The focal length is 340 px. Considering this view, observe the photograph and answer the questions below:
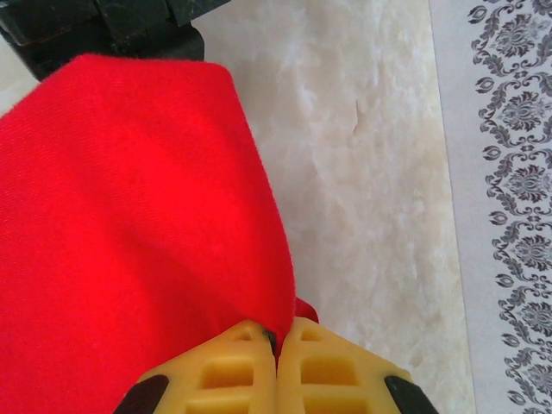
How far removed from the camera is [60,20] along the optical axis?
3.59 inches

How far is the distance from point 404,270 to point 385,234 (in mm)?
42

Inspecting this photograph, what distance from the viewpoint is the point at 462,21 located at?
29.9cm

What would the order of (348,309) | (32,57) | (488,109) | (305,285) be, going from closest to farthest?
(32,57), (305,285), (348,309), (488,109)

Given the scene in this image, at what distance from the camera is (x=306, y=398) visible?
0.188 ft

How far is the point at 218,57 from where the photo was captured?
8.42 inches

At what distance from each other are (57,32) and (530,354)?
1.329 feet

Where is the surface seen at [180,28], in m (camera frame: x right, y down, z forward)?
(-0.038, -0.072, 0.133)

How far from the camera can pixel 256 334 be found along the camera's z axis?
8.2 cm

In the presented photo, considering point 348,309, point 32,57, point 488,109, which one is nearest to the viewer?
point 32,57

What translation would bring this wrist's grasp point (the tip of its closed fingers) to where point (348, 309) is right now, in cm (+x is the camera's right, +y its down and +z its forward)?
(5.7, 4.3, 17.6)

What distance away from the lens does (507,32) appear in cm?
27.3

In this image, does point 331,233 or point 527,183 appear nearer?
point 331,233

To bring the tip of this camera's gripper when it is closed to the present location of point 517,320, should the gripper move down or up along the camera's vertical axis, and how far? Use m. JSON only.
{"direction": "down", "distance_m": 0.066}

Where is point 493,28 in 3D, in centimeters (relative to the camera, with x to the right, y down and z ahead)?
(18.2, -15.2, 28.1)

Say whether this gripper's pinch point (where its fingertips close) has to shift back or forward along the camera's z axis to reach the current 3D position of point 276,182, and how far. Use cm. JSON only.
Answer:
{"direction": "forward", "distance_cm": 14.2}

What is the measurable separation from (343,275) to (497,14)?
24.9 centimetres

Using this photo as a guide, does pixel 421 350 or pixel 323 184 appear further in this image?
pixel 421 350

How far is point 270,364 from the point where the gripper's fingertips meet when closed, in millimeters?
26

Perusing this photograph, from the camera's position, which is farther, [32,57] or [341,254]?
[341,254]

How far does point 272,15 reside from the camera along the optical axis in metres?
0.234

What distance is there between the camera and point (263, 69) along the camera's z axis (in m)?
0.230

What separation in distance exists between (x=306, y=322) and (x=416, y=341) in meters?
0.271

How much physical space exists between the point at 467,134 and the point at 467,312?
7.10 inches

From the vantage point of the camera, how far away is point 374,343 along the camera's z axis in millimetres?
284

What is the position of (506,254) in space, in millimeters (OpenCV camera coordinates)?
(211, 40, 307)

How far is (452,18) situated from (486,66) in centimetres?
5.7
